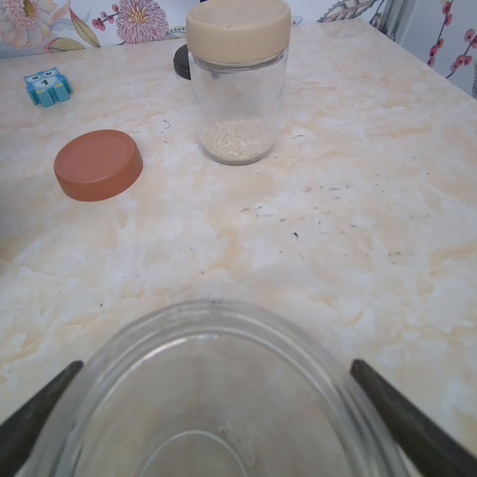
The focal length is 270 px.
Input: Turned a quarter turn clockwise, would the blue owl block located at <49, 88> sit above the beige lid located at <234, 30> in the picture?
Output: Yes
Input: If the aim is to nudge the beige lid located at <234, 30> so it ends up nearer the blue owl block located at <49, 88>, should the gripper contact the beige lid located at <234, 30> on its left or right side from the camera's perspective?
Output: Right
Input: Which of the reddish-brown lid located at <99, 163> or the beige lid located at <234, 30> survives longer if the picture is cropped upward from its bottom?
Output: The beige lid
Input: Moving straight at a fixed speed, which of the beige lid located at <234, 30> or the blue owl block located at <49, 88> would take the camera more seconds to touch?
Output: The blue owl block
